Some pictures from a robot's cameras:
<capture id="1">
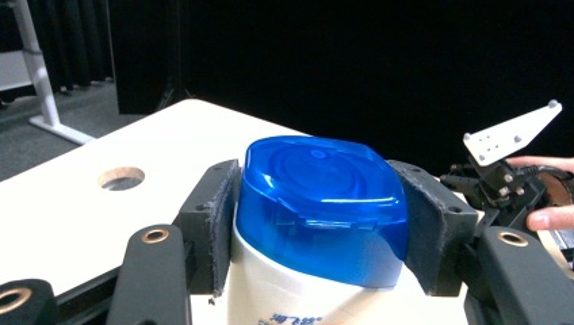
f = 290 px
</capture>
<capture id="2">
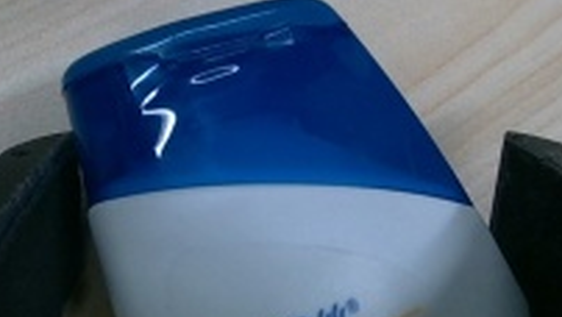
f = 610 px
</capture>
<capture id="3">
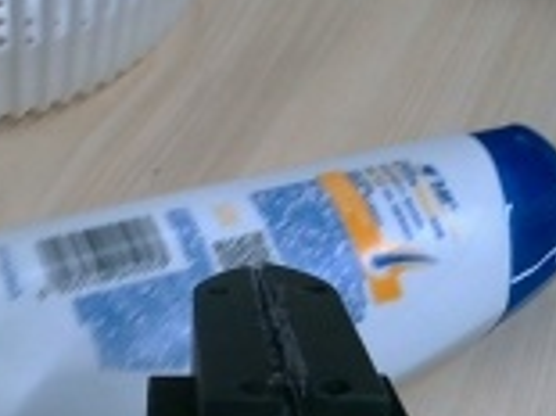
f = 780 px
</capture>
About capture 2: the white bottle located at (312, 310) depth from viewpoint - 0.073 meters.
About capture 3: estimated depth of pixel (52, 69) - 0.208 meters.
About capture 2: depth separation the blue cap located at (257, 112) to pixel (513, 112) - 0.041 meters.
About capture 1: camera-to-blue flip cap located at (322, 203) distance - 0.074 meters.
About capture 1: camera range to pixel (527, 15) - 0.819 meters.
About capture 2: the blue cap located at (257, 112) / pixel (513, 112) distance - 0.064 meters.
